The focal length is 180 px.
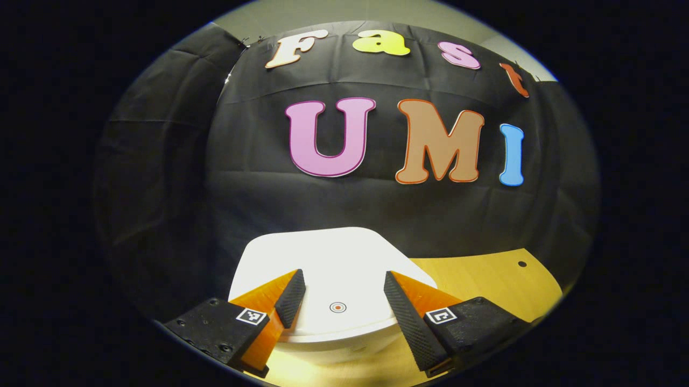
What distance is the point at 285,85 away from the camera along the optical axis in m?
0.482

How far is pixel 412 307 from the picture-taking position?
3.04 inches

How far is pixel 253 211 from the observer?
2.034 ft

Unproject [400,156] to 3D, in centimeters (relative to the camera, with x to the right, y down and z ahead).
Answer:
(16.5, -13.2, 47.4)

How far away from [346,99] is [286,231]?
1.904ft

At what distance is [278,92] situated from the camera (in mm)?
492

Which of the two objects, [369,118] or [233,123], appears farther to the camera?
[233,123]

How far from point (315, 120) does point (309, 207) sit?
1.087ft

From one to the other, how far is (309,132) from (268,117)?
19.3 cm

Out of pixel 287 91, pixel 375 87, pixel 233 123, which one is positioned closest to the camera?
pixel 375 87

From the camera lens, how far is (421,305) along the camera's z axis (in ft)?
0.254

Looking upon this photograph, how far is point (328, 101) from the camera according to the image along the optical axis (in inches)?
18.49

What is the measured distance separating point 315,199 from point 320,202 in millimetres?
21

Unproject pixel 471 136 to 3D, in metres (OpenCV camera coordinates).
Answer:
(0.411, -0.216, 0.408)

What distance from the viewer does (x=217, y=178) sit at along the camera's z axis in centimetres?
61.2

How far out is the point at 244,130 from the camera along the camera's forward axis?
0.551 m

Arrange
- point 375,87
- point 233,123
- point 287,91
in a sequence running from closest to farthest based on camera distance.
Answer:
1. point 375,87
2. point 287,91
3. point 233,123

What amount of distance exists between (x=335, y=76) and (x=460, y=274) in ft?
2.908

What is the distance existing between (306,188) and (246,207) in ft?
0.969

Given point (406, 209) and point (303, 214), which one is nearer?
point (406, 209)

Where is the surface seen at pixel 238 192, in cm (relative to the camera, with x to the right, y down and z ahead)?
(-43.9, -1.5, 60.9)

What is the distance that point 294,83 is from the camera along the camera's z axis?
0.475m

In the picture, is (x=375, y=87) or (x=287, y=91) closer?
(x=375, y=87)
